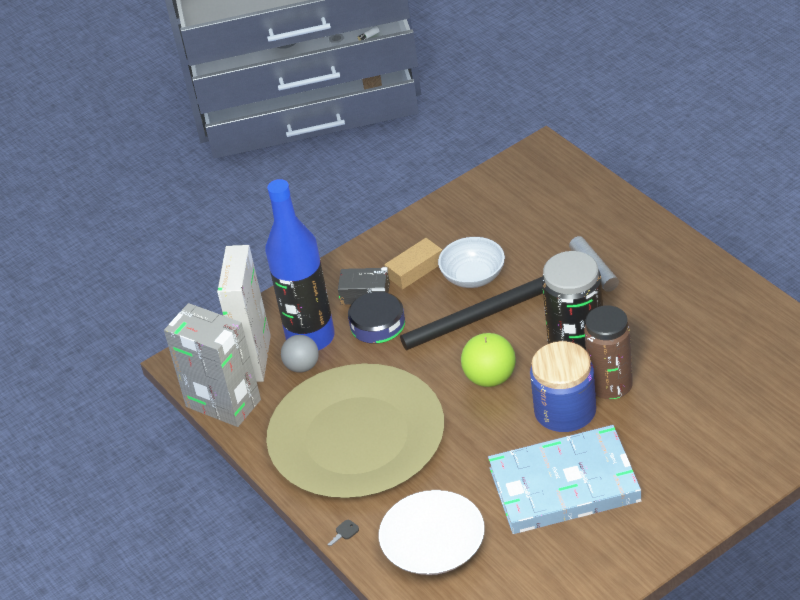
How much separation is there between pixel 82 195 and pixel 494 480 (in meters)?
1.937

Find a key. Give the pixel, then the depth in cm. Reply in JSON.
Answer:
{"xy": [345, 531], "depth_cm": 265.2}

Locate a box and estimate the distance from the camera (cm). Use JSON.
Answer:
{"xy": [245, 303], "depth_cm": 277.8}

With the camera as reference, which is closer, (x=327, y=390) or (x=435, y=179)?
(x=327, y=390)

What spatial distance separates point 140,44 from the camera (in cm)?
475.5

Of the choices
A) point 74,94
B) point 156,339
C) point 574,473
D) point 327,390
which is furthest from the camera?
point 74,94

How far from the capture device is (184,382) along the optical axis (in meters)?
2.819

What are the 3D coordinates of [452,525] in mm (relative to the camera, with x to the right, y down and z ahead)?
(72, 309, 2634)

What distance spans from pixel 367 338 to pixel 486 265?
0.237 metres

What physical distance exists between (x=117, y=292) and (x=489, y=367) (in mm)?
1530

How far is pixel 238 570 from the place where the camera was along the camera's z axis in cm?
352.3

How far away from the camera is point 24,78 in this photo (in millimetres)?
4711

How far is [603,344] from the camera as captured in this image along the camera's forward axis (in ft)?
8.826

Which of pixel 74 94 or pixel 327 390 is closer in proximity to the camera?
pixel 327 390

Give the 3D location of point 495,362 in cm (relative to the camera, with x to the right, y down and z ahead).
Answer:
(13.8, 9.0, 277.0)

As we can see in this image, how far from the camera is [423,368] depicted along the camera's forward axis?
286.4 centimetres

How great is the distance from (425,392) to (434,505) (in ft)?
0.712

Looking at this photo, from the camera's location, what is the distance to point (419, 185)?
13.916 feet

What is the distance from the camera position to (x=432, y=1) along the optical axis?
15.541 ft
